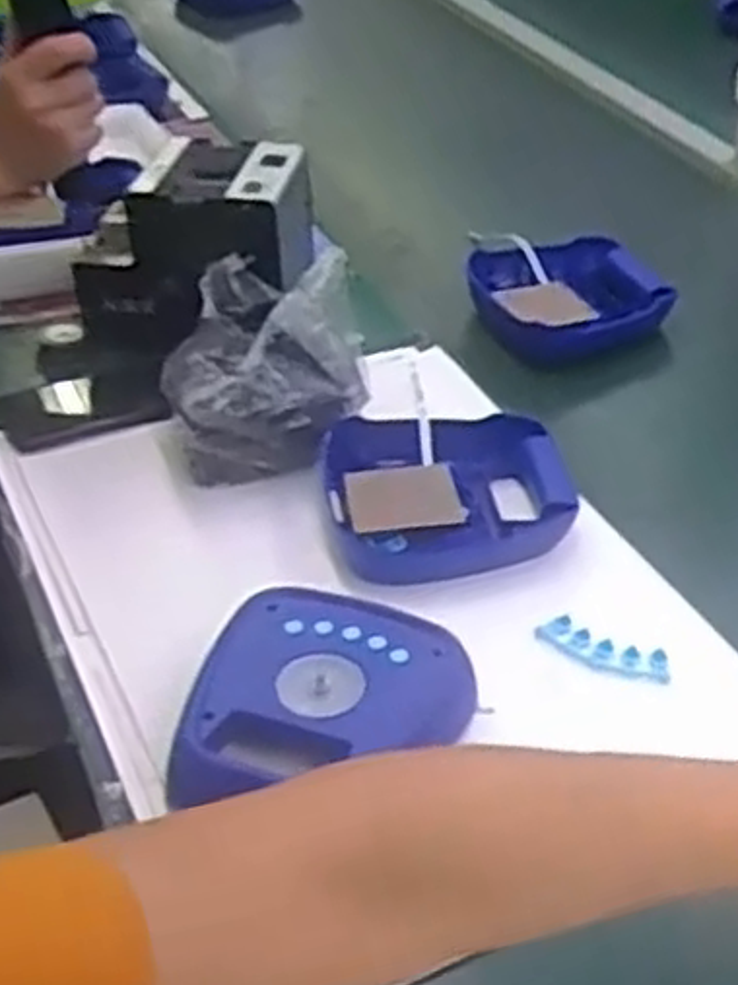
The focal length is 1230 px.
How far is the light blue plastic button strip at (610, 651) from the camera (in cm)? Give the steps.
Endpoints: (536, 627), (671, 677)
Real size ~ 9.7 cm
Size in the image = sqrt((671 - 536)**2 + (677 - 627)**2) = 144 px
Distance from the camera = focal length * real size / size in the image = 1230 * 9.7 / 144 = 82.9 cm
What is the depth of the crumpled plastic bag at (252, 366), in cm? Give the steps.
Endpoints: (234, 255), (234, 484)
Real size ~ 17.7 cm
Size in the image = 484 - 255 = 229 px
Distance from the camera = focal length * real size / size in the image = 1230 * 17.7 / 229 = 95.1 cm
